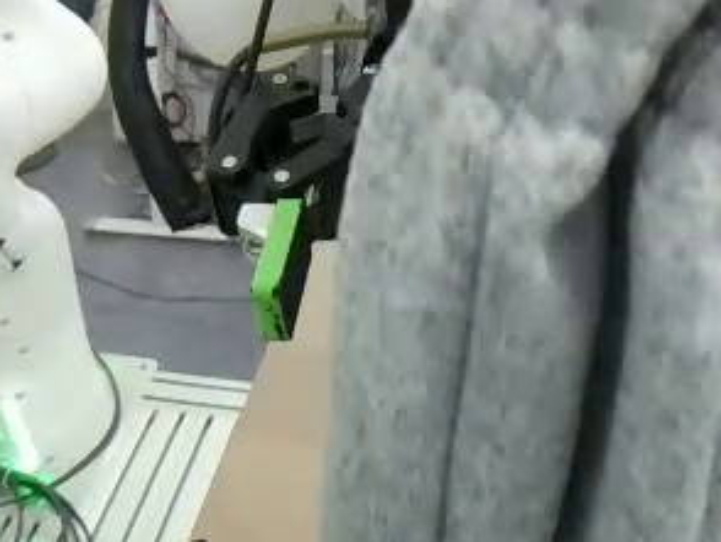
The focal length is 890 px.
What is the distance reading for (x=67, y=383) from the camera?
802 millimetres

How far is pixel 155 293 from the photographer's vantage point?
234.0cm

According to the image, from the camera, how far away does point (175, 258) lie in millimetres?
2486

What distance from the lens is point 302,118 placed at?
28.2cm

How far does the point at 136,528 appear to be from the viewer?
2.444 ft

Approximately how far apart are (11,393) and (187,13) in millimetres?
476

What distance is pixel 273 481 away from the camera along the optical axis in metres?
0.61

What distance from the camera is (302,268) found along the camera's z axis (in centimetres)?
25.0

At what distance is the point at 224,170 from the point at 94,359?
25.90 inches

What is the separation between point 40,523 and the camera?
74.2cm

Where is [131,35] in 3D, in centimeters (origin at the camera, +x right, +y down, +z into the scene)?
(-11.4, -11.5, 41.9)

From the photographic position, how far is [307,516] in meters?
0.59

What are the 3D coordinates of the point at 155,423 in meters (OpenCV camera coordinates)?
(-0.205, 0.148, 0.860)

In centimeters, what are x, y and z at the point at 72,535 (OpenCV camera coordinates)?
(-25.6, 22.6, 72.8)
